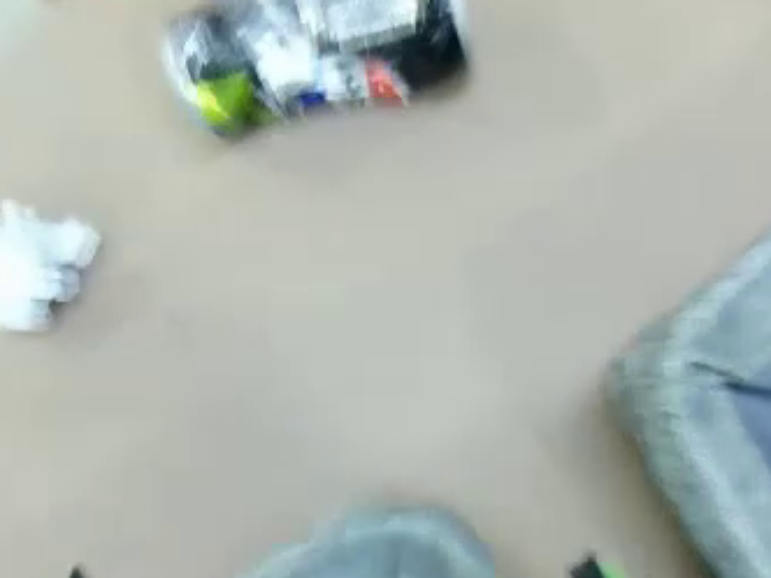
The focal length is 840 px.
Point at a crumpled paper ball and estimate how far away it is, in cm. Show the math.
Location: (24, 263)
Opposite edges: (1, 327), (34, 211)
Span in the image = sqrt((34 - 1)**2 + (327 - 211)**2) = 121 px
Real span ~ 5.1 cm
Distance from the camera = focal length * real span / span in the image = 840 * 5.1 / 121 = 35.4 cm
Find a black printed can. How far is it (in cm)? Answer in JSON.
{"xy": [316, 40], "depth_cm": 30.0}
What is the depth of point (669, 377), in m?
0.211
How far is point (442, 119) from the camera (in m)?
0.324
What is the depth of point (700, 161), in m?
0.298
